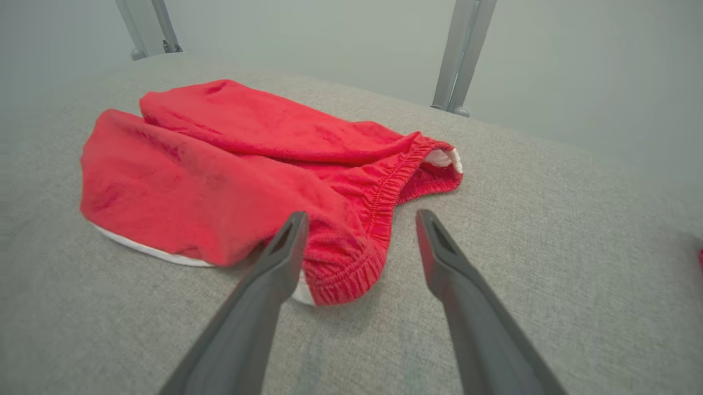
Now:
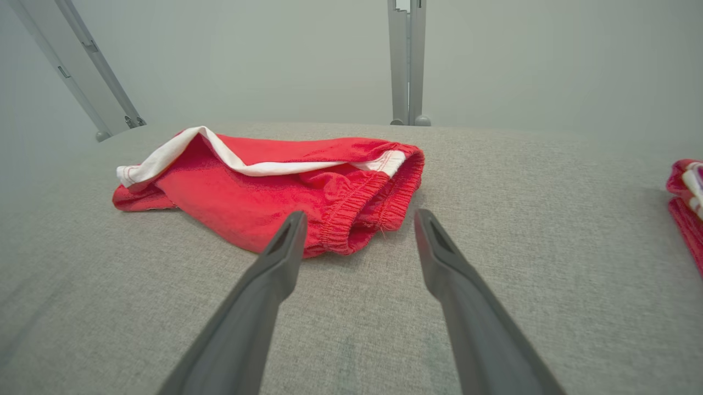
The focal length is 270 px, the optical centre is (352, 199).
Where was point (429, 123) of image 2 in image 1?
[469, 116]
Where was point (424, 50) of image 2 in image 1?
[484, 40]
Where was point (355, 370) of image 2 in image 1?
[366, 329]
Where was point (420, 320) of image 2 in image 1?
[437, 299]
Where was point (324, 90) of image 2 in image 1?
[370, 59]
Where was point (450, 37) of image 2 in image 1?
[515, 33]
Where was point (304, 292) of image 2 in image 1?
hidden
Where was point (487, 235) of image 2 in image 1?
[517, 237]
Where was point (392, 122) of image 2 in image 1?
[432, 106]
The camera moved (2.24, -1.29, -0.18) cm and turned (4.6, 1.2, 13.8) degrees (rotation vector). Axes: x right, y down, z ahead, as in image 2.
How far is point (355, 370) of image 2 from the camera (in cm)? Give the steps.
Same point in image 1: (366, 329)
Lens distortion: small
Without the rotation = (366, 329) rotated by (-4.6, -1.2, -13.8) degrees = (395, 349)
Shift in x = 395 - 355 = 40 px
Pixels from centre = 395 - 352 = 43 px
Depth = (focal length * move right - pixels from centre * move ahead) / shift = (270 * 2.24 - 43 * (-0.18)) / 40 = (604.8 - (-7.74)) / 40 = 612.54 / 40 = 15.3 cm
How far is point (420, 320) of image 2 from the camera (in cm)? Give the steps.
Same point in image 1: (437, 299)
Lens distortion: small
Without the rotation = (437, 299) rotated by (-4.6, -1.2, -13.8) degrees = (458, 300)
Shift in x = 458 - 420 = 38 px
Pixels from centre = 458 - 352 = 106 px
Depth = (focal length * move right - pixels from centre * move ahead) / shift = (270 * 2.24 - 106 * (-0.18)) / 38 = (604.8 - (-19.08)) / 38 = 623.88 / 38 = 16.4 cm
